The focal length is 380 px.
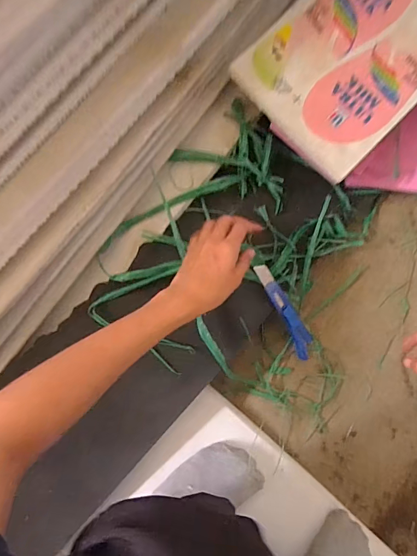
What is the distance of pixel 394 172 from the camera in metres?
0.519

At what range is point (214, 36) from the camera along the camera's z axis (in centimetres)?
49.3

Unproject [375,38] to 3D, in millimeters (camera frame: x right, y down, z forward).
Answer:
(213, -302, 491)

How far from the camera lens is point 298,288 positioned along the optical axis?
53.0cm

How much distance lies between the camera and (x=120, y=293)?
1.630 feet

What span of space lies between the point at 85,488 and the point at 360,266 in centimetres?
48.0

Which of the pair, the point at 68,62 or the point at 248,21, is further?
the point at 248,21

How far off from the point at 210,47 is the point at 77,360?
1.342 ft

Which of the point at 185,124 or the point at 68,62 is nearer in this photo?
the point at 68,62

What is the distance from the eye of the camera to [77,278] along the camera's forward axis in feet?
1.715

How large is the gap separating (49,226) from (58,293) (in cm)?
8.7

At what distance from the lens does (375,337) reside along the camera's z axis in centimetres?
54.6

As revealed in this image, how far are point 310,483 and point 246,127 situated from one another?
0.496m

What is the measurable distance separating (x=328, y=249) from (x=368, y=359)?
0.174m

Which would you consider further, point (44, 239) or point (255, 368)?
point (255, 368)

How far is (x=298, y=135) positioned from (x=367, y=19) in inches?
6.76

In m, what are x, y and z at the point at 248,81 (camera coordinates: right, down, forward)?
(0.051, -0.241, 0.488)

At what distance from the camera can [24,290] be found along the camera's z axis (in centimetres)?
49.2

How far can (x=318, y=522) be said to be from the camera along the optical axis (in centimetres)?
48.6

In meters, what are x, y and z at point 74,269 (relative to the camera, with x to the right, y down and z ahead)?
(-0.173, -0.009, 0.517)

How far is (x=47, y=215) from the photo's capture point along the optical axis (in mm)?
482
